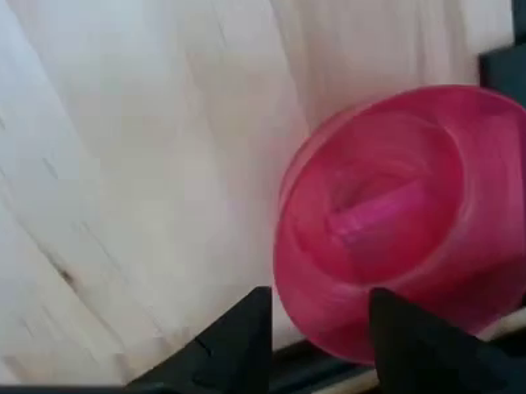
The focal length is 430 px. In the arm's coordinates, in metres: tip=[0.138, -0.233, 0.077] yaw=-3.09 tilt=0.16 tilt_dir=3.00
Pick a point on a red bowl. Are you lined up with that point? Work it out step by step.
Red bowl: pixel (422, 185)
Going straight down, the gripper lands at: (262, 197)
Error right in the picture ≈ 0.077 m
Error up in the picture ≈ 0.002 m
Picture right, in the arm's axes = (cos(yaw), sin(yaw)) = (cos(-3.09), sin(-3.09)) = (-0.999, -0.052)
Picture up, in the arm's axes = (-sin(yaw), cos(yaw)) = (0.052, -0.999)
Move = error right × picture right + error up × picture up = 0.077 × (-0.999, -0.052) + 0.002 × (0.052, -0.999) = (-0.077, -0.006) m
Goal = tip + move = (0.138, -0.233) + (-0.077, -0.006) = (0.061, -0.239) m
Length of the move = √((-0.077)² + (-0.006)²) = 0.077 m
Lined up (within 0.02 m)? 0.077 ≥ 0.02, so no
